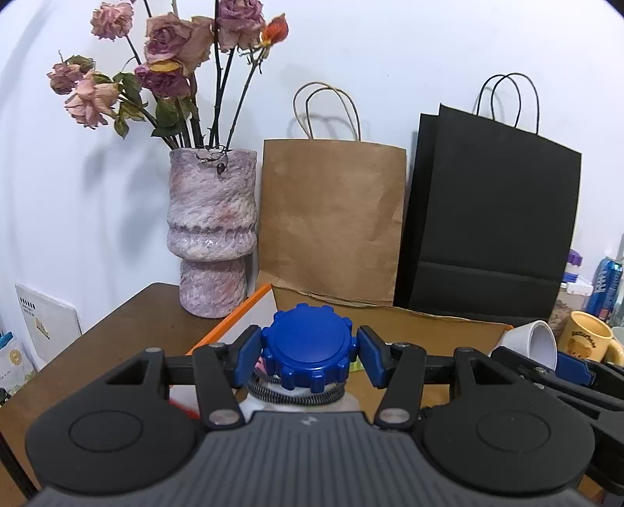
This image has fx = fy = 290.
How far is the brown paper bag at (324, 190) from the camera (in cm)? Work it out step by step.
True span ≈ 20.3 cm
Edges: (261, 186), (403, 197)
Span in the image = √((403 - 261)² + (197 - 186)²) = 142 px
Distance from the camera = focal length · true span / span in the image = 290 · 20.3 / 142 = 41.5 cm
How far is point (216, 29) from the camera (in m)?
0.222
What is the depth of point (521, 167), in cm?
29.3
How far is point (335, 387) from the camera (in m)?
0.218
